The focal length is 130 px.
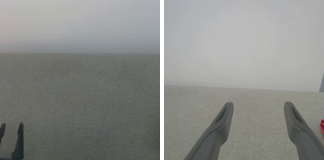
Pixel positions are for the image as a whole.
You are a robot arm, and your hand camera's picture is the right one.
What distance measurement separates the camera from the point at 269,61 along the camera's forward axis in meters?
0.624

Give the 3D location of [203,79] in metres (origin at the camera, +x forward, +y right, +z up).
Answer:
(0.735, -0.228, 0.003)

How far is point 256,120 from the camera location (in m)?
0.306

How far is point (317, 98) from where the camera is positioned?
0.381 m

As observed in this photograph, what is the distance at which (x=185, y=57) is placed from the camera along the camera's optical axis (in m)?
0.693

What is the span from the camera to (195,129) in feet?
0.978

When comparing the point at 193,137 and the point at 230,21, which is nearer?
the point at 193,137

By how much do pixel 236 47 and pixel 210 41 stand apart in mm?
126

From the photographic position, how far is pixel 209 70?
2.310 feet

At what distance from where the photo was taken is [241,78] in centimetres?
69.2

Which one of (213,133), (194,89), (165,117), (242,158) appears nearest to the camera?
(213,133)

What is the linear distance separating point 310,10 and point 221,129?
0.604 metres

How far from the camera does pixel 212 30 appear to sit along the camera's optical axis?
0.607m

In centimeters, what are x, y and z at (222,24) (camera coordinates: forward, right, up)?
(58.9, -9.8, 25.2)

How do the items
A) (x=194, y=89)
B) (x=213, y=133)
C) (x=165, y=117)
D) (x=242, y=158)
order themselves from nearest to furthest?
(x=213, y=133) → (x=242, y=158) → (x=165, y=117) → (x=194, y=89)

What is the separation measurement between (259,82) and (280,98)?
11.84 inches

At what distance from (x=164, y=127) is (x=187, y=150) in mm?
106

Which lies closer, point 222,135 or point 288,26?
point 222,135

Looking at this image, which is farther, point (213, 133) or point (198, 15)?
point (198, 15)

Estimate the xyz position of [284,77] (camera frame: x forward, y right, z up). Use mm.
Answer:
(646, 218, 10)

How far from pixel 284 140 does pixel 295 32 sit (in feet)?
1.557

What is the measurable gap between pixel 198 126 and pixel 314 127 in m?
0.277

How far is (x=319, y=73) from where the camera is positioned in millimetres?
601
